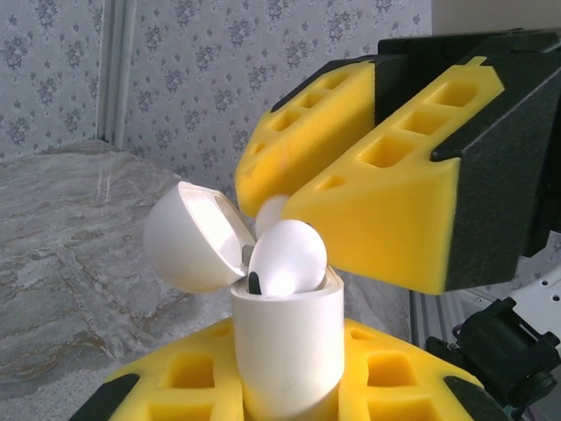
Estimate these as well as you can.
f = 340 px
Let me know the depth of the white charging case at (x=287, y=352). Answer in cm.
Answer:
6 cm
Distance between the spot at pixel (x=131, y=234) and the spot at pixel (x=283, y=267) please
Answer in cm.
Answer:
50 cm
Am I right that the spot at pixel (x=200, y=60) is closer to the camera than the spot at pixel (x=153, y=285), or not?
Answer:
no
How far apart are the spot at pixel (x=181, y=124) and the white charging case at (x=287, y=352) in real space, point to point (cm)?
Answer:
75 cm
